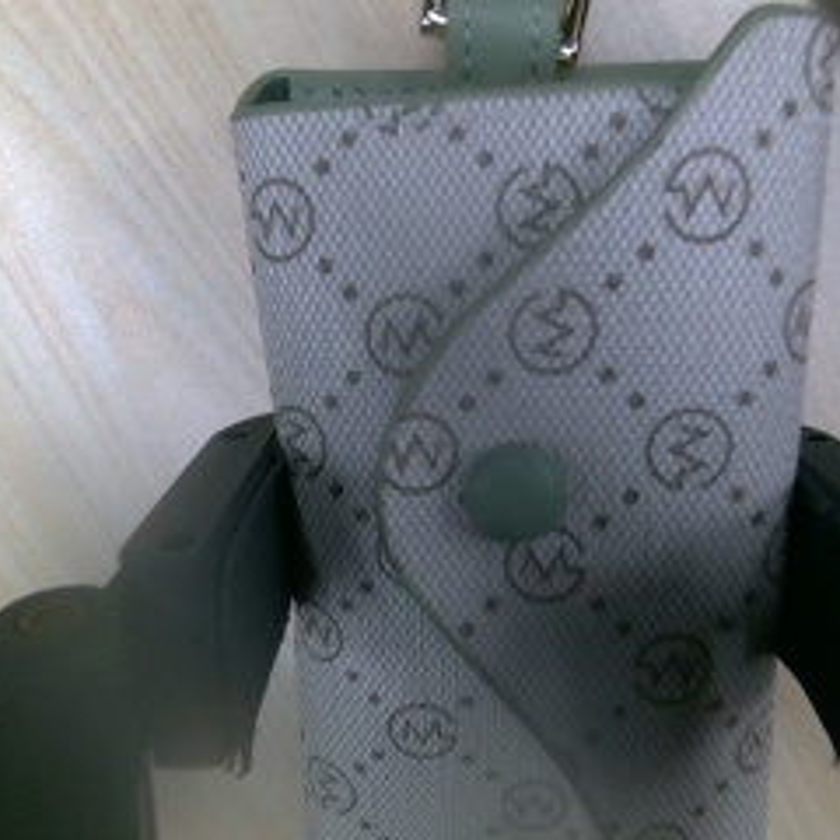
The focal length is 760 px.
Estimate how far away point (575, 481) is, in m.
0.075
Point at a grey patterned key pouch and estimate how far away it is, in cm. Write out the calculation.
Location: (533, 225)
Edge pixels: (278, 420), (796, 420)
Size in the image = 796 - 278 = 518 px
True size ~ 5.3 cm
Depth = focal length * true size / size in the image = 760 * 5.3 / 518 = 7.8 cm
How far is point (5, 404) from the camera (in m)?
0.126
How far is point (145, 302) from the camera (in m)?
0.118
